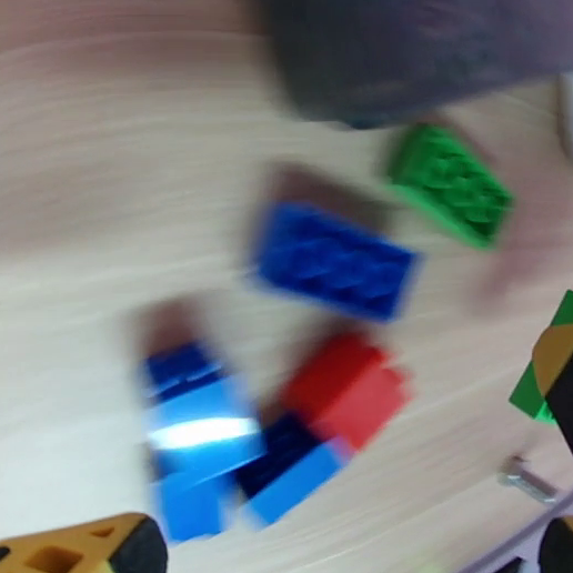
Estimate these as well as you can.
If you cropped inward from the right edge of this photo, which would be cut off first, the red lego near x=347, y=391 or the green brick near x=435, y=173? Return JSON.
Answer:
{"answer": "the green brick"}
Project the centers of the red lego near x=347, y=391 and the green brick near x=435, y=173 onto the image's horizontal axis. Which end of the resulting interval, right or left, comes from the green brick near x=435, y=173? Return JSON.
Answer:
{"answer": "right"}
